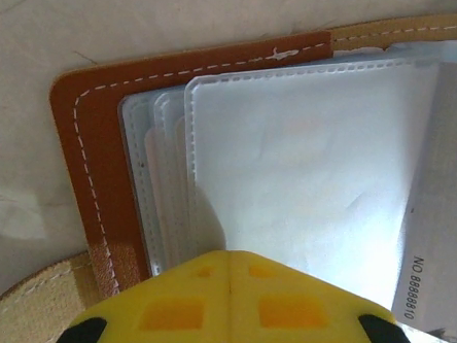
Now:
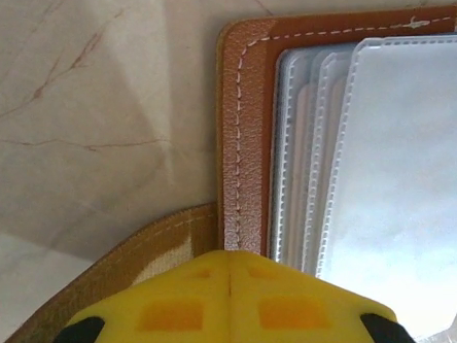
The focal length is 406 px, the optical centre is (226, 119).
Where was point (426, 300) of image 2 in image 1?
hidden
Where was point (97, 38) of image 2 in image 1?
out of view
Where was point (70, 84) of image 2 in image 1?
out of view
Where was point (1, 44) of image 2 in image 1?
out of view
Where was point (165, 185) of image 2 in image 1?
[17, 243]
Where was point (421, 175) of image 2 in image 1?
[299, 213]
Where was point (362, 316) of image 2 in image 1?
on the gripper
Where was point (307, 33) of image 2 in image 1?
[135, 80]
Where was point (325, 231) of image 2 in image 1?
hidden
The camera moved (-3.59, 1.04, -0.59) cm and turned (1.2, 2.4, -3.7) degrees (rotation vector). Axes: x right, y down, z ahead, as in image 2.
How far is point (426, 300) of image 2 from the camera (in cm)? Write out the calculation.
Match in image 1: hidden, so can't triangulate
Depth: about 11.7 cm
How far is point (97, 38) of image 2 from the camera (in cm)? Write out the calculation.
Match in image 1: out of view, so can't triangulate
Depth: about 7.1 cm
